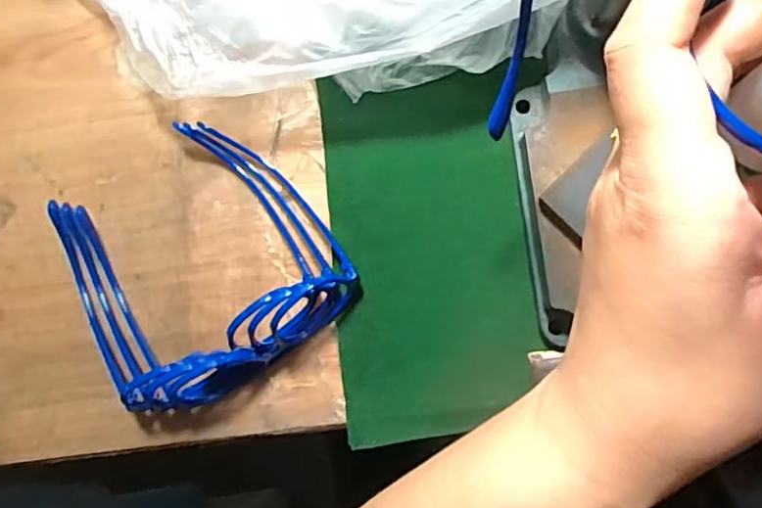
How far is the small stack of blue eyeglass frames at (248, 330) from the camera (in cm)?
34.1
